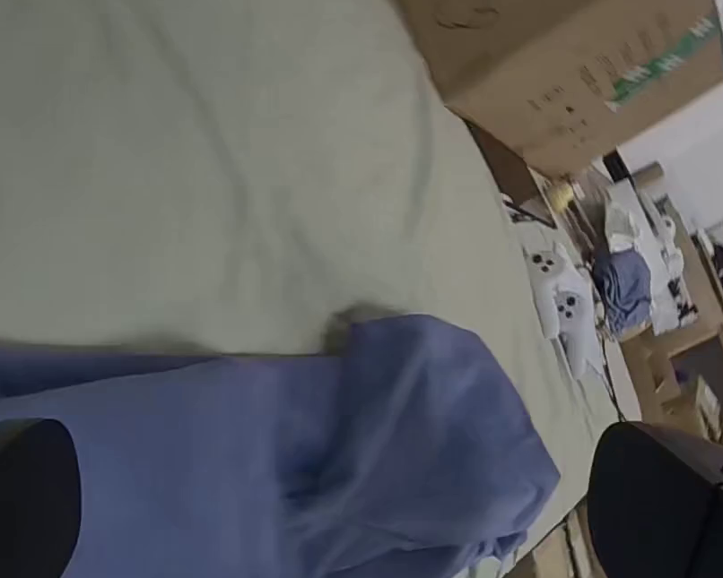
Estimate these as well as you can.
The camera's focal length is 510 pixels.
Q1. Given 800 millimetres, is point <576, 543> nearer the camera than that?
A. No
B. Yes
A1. A

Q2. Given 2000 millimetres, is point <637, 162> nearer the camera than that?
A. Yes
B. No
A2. B

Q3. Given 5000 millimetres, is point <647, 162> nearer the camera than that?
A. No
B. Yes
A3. B

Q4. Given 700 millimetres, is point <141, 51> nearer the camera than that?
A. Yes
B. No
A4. A

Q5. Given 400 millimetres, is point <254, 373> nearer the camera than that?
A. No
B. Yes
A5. B

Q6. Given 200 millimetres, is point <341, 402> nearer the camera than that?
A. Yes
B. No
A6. B

